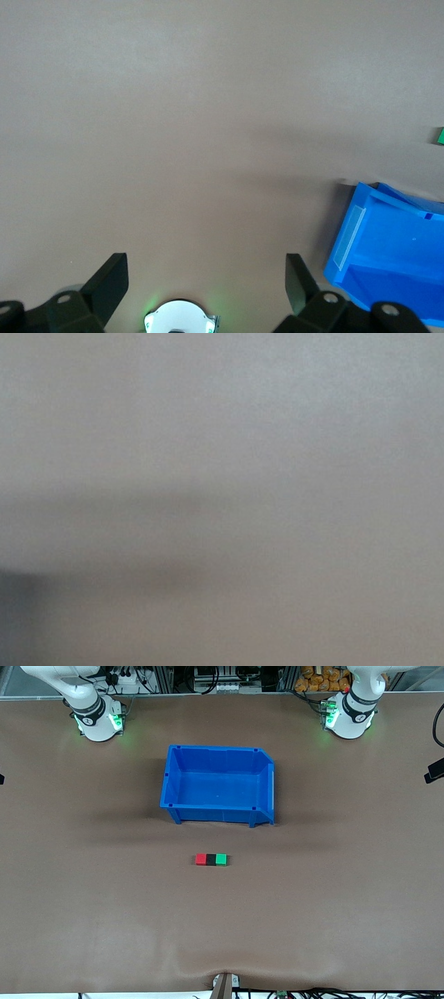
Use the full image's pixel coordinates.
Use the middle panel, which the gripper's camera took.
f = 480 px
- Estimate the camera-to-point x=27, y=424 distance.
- 583 millimetres, roughly.
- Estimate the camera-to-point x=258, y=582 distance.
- 601 millimetres, roughly.
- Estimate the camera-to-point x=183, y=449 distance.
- 579 millimetres, roughly.
